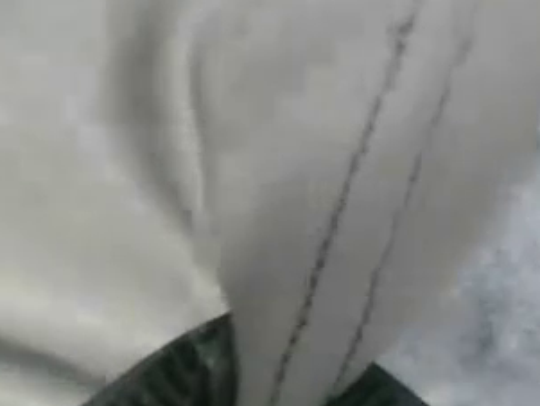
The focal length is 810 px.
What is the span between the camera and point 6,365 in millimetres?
174

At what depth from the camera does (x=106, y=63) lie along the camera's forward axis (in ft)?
0.47

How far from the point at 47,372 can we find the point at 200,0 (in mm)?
86

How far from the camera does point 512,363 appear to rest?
0.574 feet

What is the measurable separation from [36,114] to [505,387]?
11.4 cm

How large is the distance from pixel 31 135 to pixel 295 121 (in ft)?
0.16

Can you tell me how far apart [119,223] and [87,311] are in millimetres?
22

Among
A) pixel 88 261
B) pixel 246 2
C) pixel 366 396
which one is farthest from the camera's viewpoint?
pixel 88 261

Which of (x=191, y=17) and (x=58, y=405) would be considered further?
(x=58, y=405)

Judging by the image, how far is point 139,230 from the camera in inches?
6.22

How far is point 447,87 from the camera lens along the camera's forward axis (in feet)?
0.45

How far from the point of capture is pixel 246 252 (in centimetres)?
15.3

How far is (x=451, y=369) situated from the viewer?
6.98 inches

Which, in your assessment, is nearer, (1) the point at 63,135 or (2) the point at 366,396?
(2) the point at 366,396

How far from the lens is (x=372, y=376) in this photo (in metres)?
0.12

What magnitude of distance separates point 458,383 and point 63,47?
109 millimetres

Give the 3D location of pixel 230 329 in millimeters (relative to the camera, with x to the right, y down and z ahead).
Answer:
(-6, 20, 129)

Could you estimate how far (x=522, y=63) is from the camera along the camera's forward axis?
137 mm

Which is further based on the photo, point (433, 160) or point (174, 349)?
point (433, 160)

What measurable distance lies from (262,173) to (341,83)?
2.2 centimetres

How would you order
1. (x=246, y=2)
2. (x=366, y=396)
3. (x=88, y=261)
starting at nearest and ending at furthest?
(x=366, y=396)
(x=246, y=2)
(x=88, y=261)

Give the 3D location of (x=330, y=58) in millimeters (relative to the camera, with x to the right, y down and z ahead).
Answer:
(10, -25, 137)

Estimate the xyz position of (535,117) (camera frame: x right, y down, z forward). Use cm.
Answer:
(4.8, -1.5, 14.4)
